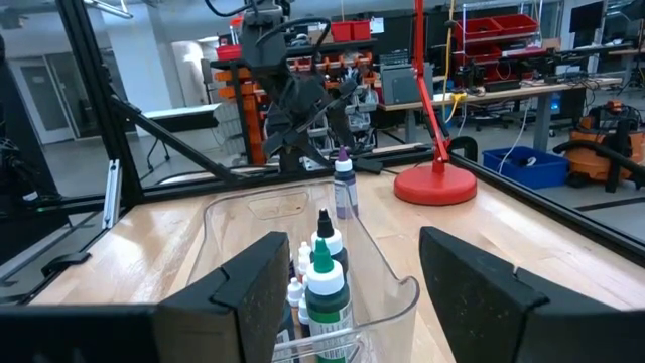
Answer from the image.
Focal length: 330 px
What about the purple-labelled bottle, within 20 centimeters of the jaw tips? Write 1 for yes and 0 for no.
0
